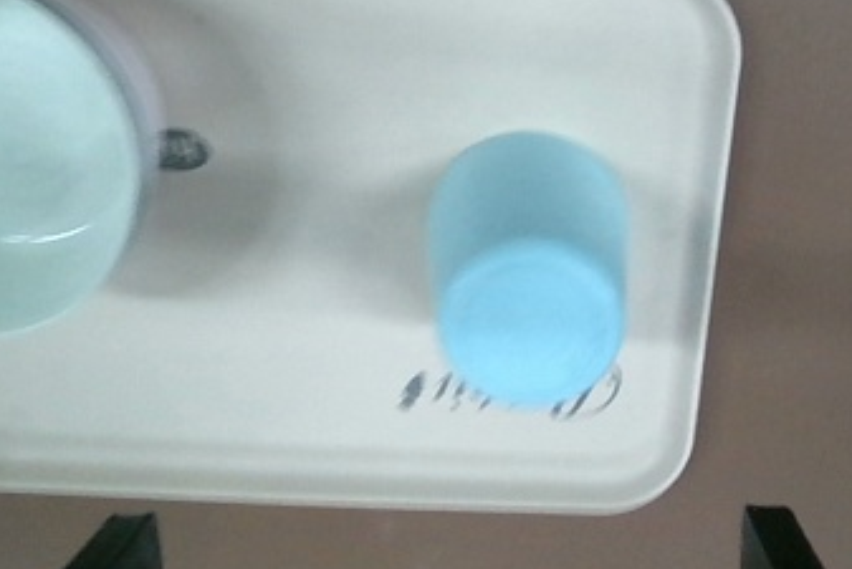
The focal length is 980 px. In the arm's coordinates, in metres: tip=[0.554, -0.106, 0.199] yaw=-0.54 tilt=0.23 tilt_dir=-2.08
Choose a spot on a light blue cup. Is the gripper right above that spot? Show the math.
Light blue cup: pixel (529, 211)
Where the gripper would land: (480, 208)
Offset right in the picture ~ 0.015 m
Offset up in the picture ~ 0.001 m
Picture right, in the arm's axes = (cos(yaw), sin(yaw)) = (cos(-0.54), sin(-0.54)) = (0.858, -0.514)
Picture up, in the arm's axes = (-sin(yaw), cos(yaw)) = (0.514, 0.858)
Move = offset right * picture right + offset up * picture up = 0.015 * (0.858, -0.514) + 0.001 * (0.514, 0.858) = (0.013, -0.007) m
Target = tip + move = (0.554, -0.106) + (0.013, -0.007) = (0.567, -0.113) m
Distance to move = sqrt(0.013**2 + (-0.007)**2) = 0.015 m
Lined up (within 0.02 m)? 0.015 < 0.02, so yes
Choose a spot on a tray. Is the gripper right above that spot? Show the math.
Tray: pixel (254, 360)
Where the gripper would land: (480, 208)
Offset right in the picture ~ -0.092 m
Offset up in the picture ~ -0.082 m
Picture right, in the arm's axes = (cos(yaw), sin(yaw)) = (cos(-0.54), sin(-0.54)) = (0.858, -0.514)
Picture up, in the arm's axes = (-sin(yaw), cos(yaw)) = (0.514, 0.858)
Move = offset right * picture right + offset up * picture up = -0.092 * (0.858, -0.514) + (-0.082) * (0.514, 0.858) = (-0.121, -0.023) m
Target = tip + move = (0.554, -0.106) + (-0.121, -0.023) = (0.433, -0.129) m
Distance to move = sqrt((-0.121)**2 + (-0.023)**2) = 0.123 m
Lined up (within 0.02 m)? 0.123 >= 0.02, so no
